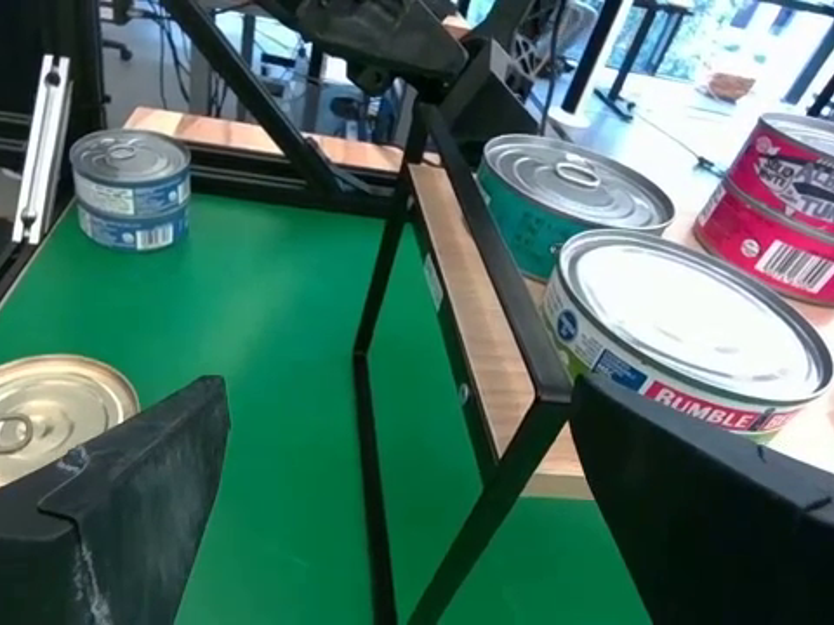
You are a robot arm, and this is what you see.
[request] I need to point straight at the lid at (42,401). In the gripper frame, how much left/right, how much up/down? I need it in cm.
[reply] Move 16.1 cm left and 8.1 cm down.
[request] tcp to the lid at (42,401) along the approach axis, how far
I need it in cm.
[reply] The lid at (42,401): 13.9 cm.
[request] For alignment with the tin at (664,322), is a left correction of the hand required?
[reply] No
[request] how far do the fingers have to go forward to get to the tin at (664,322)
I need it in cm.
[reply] 6.4 cm or so.
